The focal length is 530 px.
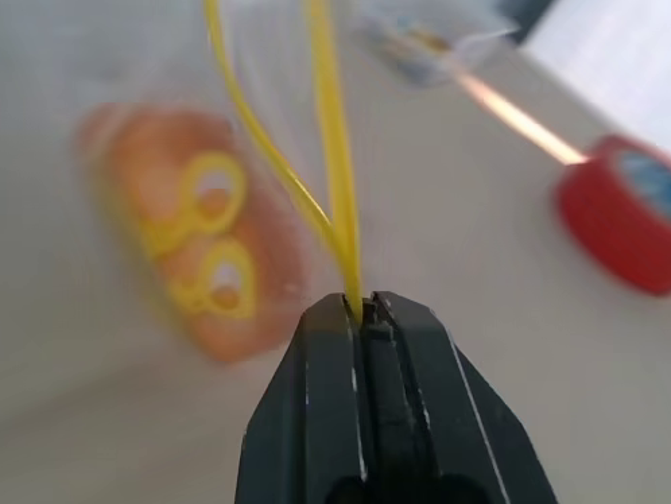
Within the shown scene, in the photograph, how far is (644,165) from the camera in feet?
1.302

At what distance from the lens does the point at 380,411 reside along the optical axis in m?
0.065

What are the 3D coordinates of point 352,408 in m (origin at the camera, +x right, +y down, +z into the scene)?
(0.002, 0.019, 0.064)

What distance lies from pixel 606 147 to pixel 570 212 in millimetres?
53

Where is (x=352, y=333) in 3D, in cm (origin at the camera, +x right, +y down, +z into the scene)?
(0.2, 1.2, 7.7)

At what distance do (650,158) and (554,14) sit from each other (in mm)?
476

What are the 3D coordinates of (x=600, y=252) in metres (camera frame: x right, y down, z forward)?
(0.187, 0.001, 0.383)

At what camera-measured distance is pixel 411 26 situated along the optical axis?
453mm

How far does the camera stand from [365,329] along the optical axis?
8.0 centimetres

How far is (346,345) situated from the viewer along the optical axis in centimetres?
7.3

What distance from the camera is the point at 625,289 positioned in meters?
0.379

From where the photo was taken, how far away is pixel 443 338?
0.075 meters

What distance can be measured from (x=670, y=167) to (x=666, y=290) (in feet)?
0.347

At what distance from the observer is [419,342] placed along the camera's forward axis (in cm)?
7.3

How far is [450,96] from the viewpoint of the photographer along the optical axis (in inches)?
17.95
